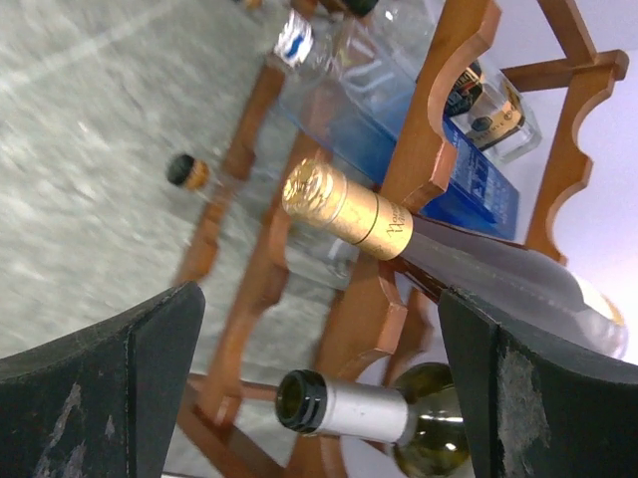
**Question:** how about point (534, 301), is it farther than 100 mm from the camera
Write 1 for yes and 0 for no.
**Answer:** 1

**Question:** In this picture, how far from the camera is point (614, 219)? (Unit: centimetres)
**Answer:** 48 cm.

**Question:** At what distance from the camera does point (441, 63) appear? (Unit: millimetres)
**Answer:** 264 mm.

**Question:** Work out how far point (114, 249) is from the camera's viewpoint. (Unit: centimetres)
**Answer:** 38 cm.

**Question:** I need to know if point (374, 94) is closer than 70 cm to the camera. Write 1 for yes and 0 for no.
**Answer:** 1

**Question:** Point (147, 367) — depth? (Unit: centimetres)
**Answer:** 11 cm.

